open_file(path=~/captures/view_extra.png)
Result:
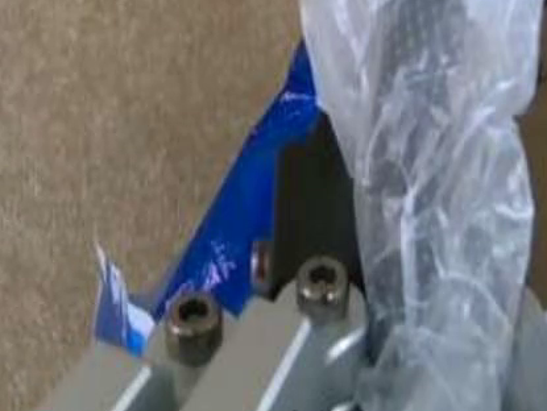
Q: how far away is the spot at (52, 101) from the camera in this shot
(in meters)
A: 0.453
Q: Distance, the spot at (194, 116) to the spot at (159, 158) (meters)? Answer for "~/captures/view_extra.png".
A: 0.034
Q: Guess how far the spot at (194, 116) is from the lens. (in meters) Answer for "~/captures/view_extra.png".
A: 0.455
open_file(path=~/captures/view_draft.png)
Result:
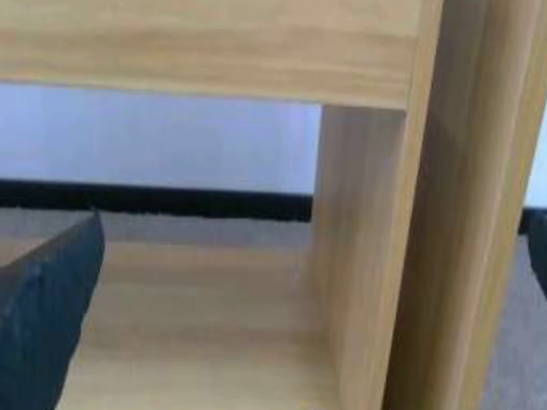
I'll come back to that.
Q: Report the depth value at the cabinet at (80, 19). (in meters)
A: 0.384
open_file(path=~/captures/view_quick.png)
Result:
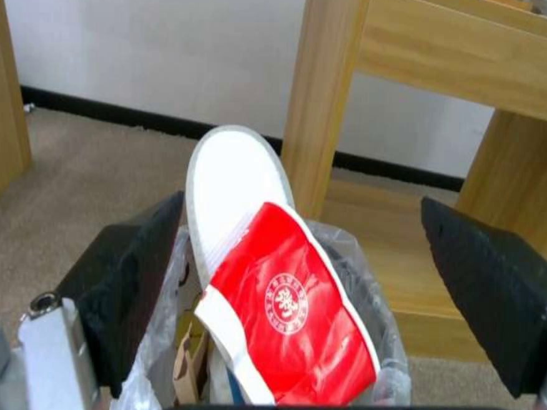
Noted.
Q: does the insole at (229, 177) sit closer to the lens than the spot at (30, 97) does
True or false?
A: true
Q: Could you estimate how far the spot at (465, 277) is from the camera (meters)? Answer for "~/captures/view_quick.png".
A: 0.095
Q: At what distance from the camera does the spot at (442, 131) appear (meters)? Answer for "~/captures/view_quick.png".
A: 1.156
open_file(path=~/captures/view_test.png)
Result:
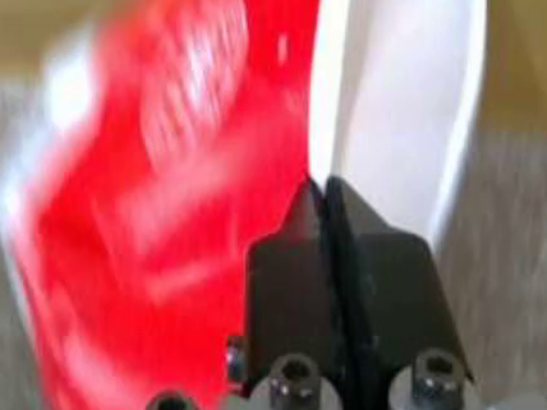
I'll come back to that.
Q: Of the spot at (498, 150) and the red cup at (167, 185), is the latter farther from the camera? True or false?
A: false
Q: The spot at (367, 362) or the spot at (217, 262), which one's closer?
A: spot at (367, 362)
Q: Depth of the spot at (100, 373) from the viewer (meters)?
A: 0.162
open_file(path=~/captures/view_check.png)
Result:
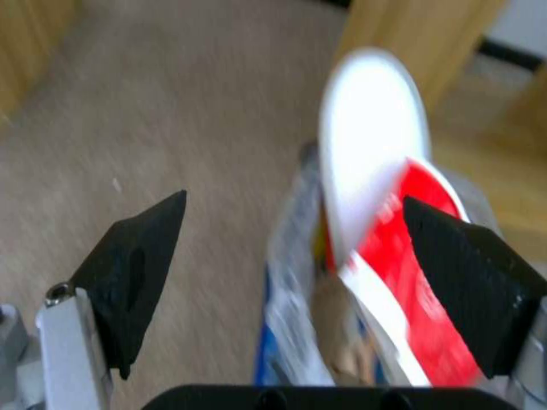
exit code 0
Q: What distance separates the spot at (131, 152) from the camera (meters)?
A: 0.575
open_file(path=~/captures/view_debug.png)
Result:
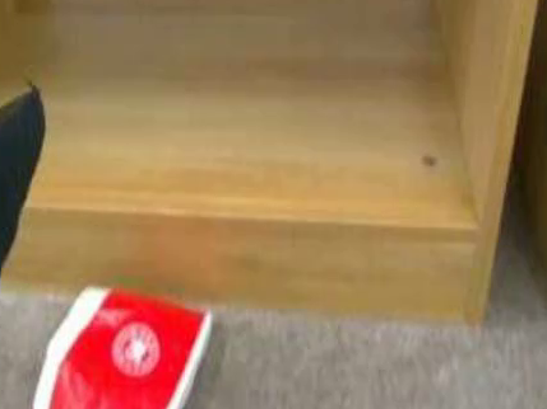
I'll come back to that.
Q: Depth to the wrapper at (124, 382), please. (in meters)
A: 0.517
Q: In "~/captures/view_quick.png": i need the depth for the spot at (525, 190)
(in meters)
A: 0.708
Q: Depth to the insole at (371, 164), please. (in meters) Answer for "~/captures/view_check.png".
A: 0.269
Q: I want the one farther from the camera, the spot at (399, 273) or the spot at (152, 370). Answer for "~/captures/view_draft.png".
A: spot at (152, 370)
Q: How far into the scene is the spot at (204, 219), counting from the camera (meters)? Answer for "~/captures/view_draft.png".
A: 1.174
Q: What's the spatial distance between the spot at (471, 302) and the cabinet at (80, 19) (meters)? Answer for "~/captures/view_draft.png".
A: 0.383
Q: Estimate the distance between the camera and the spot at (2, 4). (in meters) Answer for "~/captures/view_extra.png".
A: 0.468
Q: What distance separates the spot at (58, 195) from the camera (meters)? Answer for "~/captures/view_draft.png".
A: 1.137
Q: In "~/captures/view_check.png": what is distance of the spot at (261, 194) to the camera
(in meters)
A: 0.596
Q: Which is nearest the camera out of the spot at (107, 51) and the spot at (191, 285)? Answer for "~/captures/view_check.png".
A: spot at (191, 285)
